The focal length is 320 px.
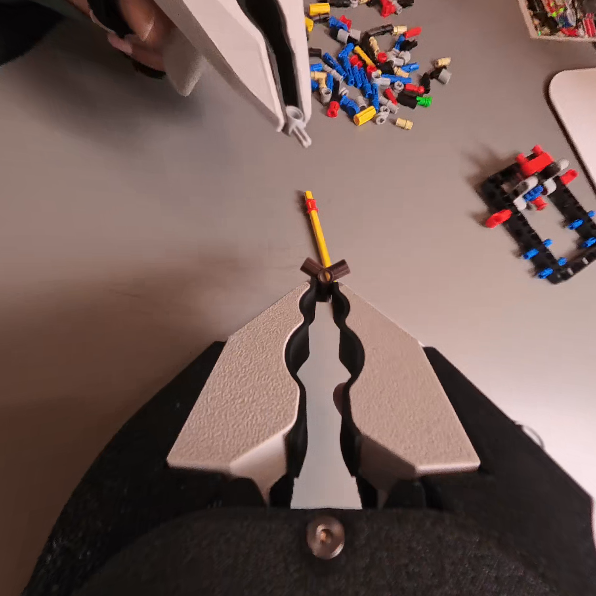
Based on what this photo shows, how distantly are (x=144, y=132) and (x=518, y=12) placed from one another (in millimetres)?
344

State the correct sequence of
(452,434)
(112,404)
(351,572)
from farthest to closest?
(112,404) > (452,434) > (351,572)

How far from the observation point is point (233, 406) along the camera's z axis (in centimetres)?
7.6

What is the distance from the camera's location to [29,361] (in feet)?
0.579

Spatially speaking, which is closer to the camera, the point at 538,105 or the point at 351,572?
the point at 351,572

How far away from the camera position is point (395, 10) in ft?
0.891

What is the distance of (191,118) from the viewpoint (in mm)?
229

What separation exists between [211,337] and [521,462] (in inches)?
6.17

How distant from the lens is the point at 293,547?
4.7 centimetres

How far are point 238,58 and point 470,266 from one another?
0.571 feet

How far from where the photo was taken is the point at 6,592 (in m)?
0.146

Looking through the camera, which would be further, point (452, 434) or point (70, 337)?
point (70, 337)

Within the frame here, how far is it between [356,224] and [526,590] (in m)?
0.194

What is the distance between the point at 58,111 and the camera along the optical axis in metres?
0.224

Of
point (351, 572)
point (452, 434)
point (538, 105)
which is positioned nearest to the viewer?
point (351, 572)

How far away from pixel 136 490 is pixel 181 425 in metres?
0.015

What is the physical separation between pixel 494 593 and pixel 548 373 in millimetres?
197

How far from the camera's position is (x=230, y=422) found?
0.072 meters

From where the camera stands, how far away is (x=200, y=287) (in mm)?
193

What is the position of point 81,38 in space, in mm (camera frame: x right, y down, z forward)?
(-146, -176, 243)

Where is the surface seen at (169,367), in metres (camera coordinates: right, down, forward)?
(-0.068, 0.039, 0.178)

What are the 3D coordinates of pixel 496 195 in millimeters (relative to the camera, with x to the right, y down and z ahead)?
(139, -71, 214)

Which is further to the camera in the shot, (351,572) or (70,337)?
(70,337)
